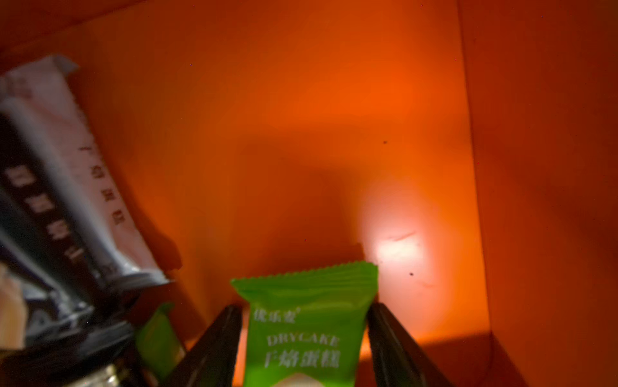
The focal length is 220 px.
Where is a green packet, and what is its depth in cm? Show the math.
Position in the image: (310, 308)
Opposite edges: (247, 337), (365, 323)
Apparent span = √((365 - 247)² + (337 - 323)²) = 119 px
Physical span ≈ 4.4 cm
Distance = focal length · physical span / apparent span = 220 · 4.4 / 119 = 8.1 cm
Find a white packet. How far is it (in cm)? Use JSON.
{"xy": [87, 172], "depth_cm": 7.4}
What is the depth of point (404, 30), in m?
0.072
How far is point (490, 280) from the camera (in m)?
0.088
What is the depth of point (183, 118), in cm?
7.8
